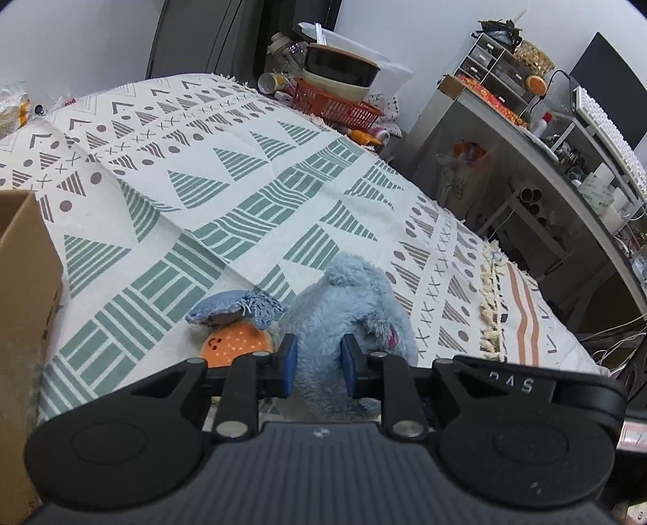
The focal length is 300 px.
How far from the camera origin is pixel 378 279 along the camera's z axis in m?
0.169

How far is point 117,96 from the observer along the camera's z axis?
1.218 ft

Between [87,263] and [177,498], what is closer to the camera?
[177,498]

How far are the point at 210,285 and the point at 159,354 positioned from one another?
0.075m

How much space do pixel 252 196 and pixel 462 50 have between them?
852 mm

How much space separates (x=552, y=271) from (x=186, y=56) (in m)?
1.737

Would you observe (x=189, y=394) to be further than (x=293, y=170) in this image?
No

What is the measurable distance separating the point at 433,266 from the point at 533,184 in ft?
2.097

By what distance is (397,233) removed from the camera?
0.398 meters

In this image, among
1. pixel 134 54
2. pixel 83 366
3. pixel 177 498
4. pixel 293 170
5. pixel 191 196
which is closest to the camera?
pixel 177 498

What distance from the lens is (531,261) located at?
0.885 metres

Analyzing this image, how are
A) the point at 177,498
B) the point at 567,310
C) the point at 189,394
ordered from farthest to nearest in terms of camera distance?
the point at 567,310
the point at 189,394
the point at 177,498

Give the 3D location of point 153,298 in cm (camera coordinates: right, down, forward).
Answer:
(-13.3, 2.3, 21.4)

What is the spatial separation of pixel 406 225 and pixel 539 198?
0.624 meters

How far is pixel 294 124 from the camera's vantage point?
0.505m

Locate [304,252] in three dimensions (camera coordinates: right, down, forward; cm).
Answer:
(-1.6, -1.7, 30.0)

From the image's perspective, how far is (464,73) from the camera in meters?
0.618

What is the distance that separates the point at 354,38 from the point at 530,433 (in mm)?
1101

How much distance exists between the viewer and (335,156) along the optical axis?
0.493m

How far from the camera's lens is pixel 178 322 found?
210 mm

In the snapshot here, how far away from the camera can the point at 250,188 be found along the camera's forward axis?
0.351 metres

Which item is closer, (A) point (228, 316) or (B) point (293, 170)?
(A) point (228, 316)

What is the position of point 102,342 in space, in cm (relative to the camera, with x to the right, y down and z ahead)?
(-15.9, 5.3, 17.3)
